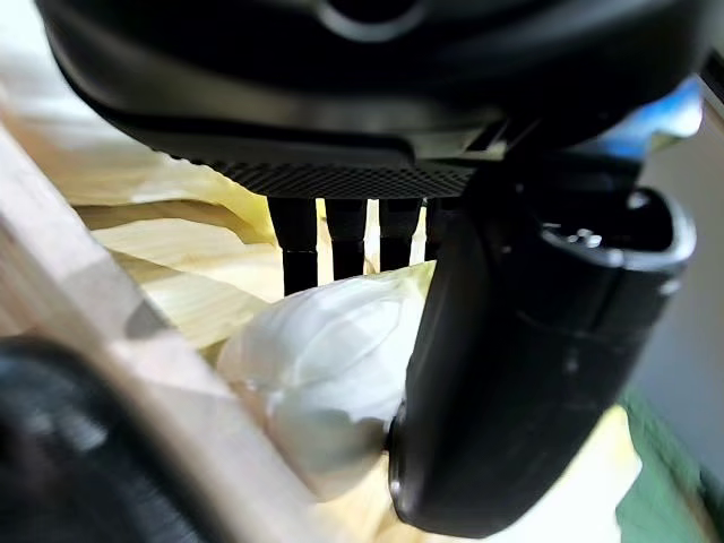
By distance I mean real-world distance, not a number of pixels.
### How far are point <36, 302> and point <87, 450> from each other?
about 3.7 cm

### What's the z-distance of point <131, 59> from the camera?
about 4.2 cm

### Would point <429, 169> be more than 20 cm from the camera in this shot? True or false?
false

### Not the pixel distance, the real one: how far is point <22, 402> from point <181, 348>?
about 3.0 cm

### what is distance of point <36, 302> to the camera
about 7.8 cm

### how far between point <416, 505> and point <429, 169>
about 6.7 cm

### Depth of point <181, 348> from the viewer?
about 8.4 cm

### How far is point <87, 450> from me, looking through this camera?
about 7.0 cm

